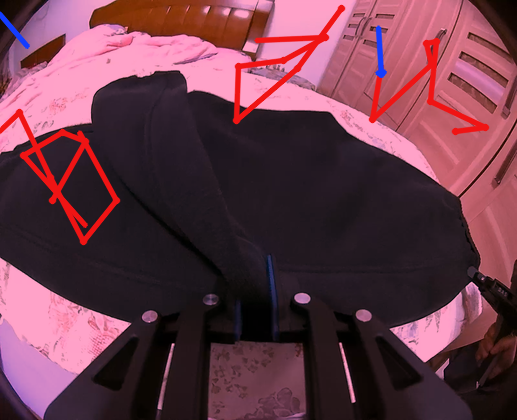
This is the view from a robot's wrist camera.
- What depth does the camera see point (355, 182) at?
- 204 mm.
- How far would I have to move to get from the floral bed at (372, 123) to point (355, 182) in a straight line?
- 380 mm.
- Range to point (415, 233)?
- 189 mm.
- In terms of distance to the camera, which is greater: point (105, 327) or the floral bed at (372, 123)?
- The floral bed at (372, 123).
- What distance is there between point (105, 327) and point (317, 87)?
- 1997 mm.
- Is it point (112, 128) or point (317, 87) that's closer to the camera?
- Point (112, 128).
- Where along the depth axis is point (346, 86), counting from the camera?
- 1035 mm.
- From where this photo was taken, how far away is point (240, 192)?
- 161 mm.
